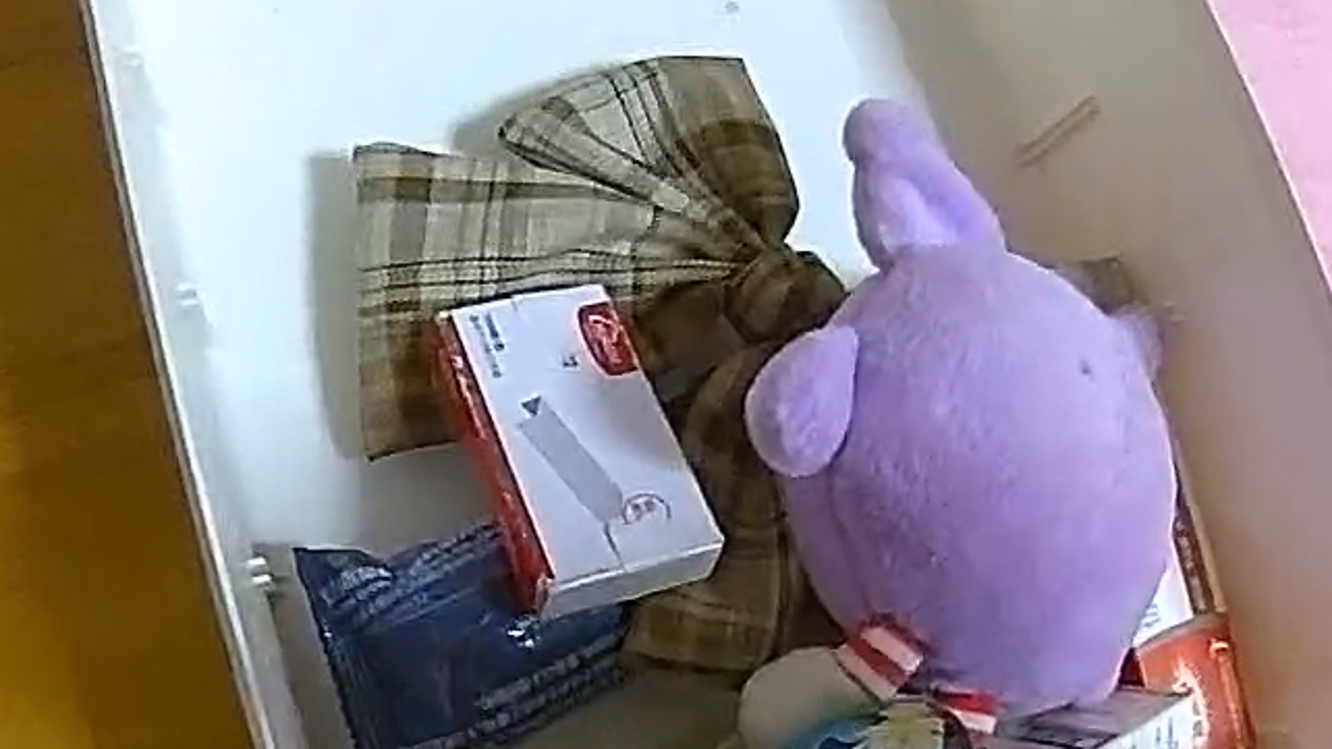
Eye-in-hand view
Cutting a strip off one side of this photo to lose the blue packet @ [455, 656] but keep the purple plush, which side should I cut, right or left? Left
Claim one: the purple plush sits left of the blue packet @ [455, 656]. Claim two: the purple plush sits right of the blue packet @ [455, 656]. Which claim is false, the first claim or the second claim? The first claim
